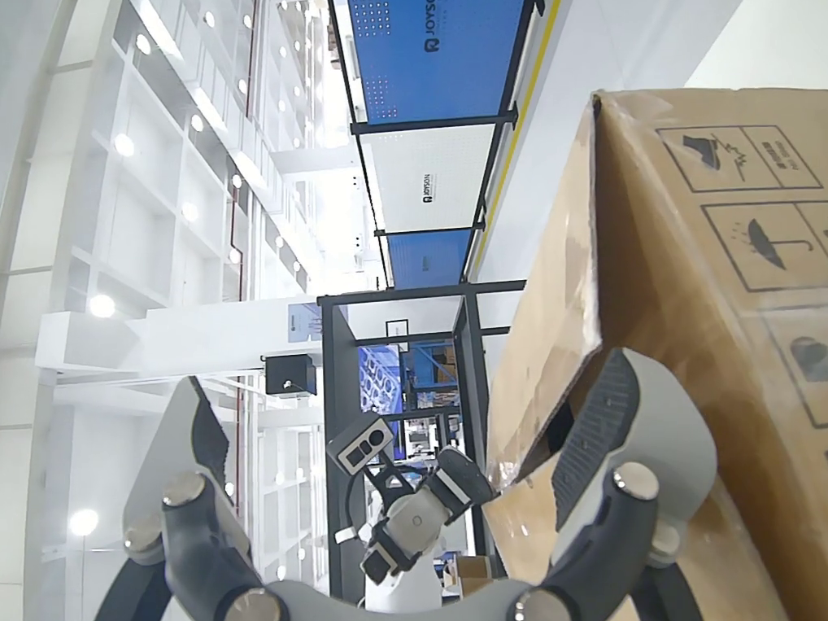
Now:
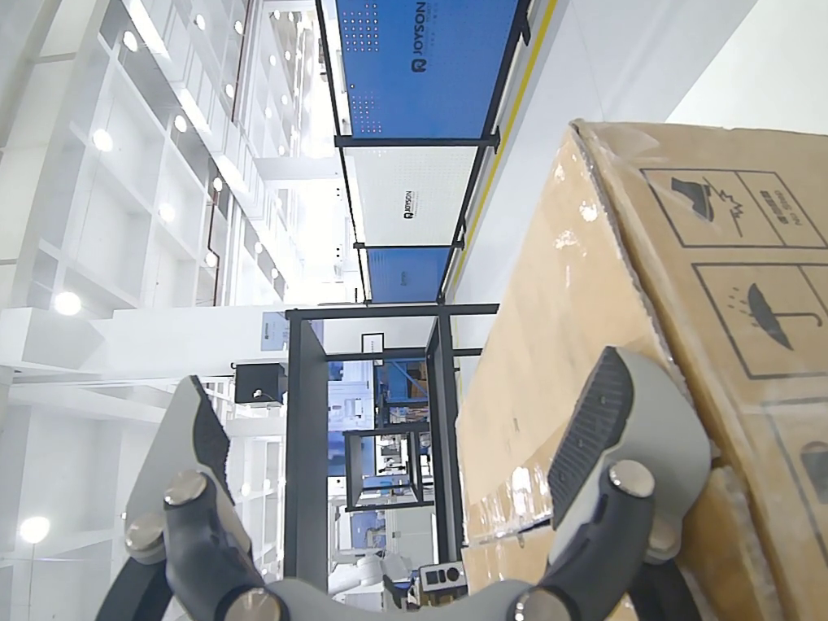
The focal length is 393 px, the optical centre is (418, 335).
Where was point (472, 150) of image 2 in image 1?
[489, 127]
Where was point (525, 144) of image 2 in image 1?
[544, 118]
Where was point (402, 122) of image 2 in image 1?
[415, 106]
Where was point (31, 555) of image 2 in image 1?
[82, 547]
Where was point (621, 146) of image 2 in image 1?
[639, 110]
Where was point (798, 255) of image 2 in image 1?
[794, 195]
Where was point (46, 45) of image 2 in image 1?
[63, 55]
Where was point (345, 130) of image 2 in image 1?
[360, 117]
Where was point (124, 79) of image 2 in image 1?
[140, 82]
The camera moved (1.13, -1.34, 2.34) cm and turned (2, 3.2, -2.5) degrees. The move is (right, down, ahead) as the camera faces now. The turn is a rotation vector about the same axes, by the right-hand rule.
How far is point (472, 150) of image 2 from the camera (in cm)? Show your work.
In image 1: (489, 127)
Lens distortion: small
Without the rotation = (489, 127) rotated by (-2, -3.2, 2.5) degrees = (474, 149)
Parallax in x = 474 - 472 = 2 px, too small to triangulate
Estimated depth ≈ 241.3 cm
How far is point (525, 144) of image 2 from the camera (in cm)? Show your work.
In image 1: (544, 118)
Lens distortion: too large to triangulate
Estimated depth ≈ 212.1 cm
